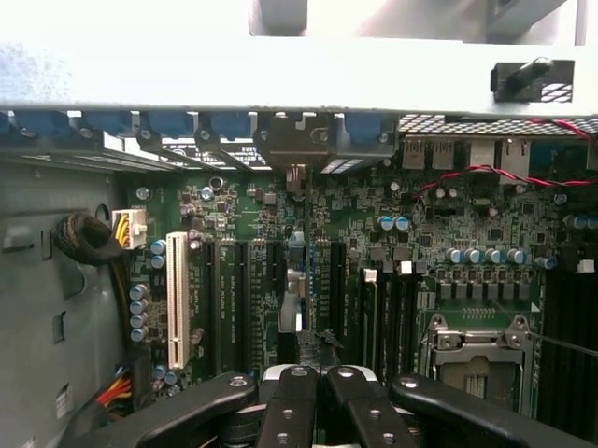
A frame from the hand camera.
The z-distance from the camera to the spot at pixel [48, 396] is 7 in.
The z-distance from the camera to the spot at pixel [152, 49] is 3 in.
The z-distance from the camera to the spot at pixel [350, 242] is 9 in.
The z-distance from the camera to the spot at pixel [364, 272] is 9 in.
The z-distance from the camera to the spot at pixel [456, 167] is 9 in.
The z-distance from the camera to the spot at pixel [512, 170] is 8 in.
